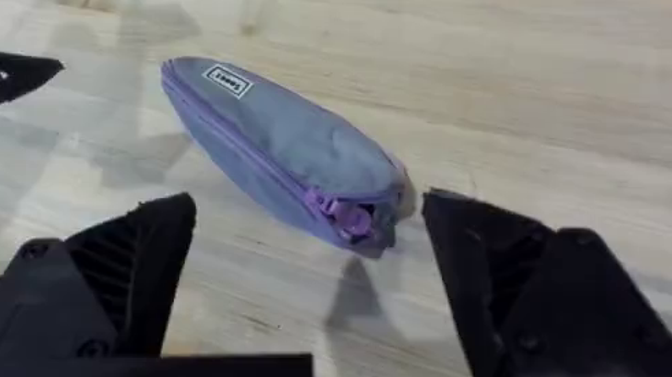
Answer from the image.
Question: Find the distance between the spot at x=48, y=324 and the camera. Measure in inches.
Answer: 4.5 in

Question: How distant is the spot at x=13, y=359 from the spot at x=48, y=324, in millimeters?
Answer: 11 mm

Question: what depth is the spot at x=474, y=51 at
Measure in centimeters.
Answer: 42.1 cm

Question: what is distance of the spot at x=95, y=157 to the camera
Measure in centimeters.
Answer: 47.8 cm

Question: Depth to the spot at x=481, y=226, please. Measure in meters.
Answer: 0.158 m

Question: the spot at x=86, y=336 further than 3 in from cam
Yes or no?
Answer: Yes

